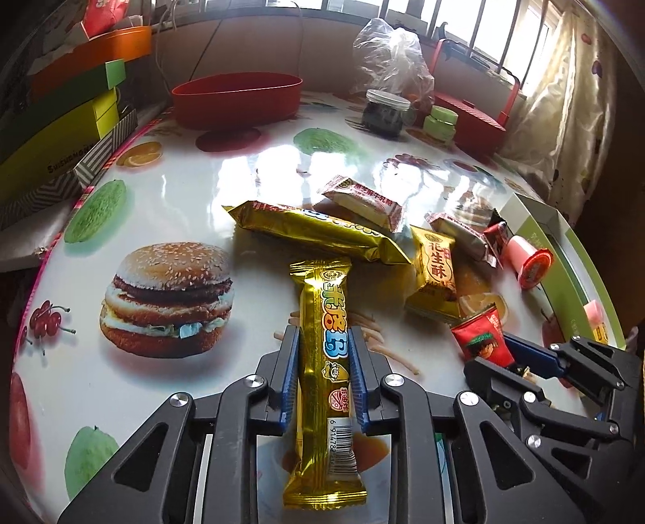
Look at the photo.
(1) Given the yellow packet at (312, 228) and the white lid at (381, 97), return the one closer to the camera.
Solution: the yellow packet
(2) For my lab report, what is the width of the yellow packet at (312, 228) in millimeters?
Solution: 21 mm
